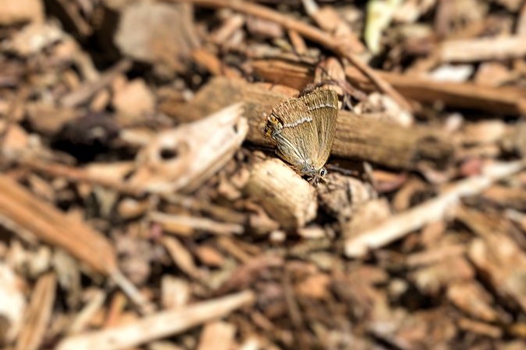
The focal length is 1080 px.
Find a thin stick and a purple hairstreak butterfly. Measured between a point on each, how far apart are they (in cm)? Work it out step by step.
Thin stick: pixel (265, 15), depth ≈ 24.9 cm
Purple hairstreak butterfly: pixel (306, 129), depth ≈ 19.3 cm
Difference across the image ≈ 3.2 cm
Depth difference = 24.9 - 19.3 = 5.6 cm
Distance = √(difference across the image² + depth difference²) = √(3.2² + 5.6²) = 6.4 cm
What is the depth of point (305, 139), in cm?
19.3
